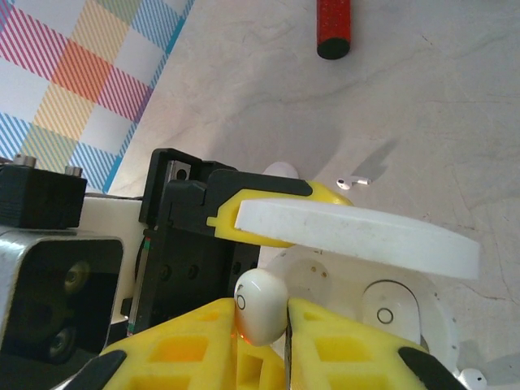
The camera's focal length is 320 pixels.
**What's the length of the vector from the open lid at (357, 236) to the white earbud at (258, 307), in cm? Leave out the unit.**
3.5

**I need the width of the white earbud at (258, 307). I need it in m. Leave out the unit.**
0.013

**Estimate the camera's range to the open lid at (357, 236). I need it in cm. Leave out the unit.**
6.3

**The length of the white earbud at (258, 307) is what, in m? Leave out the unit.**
0.020

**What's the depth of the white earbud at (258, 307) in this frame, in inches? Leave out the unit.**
3.3

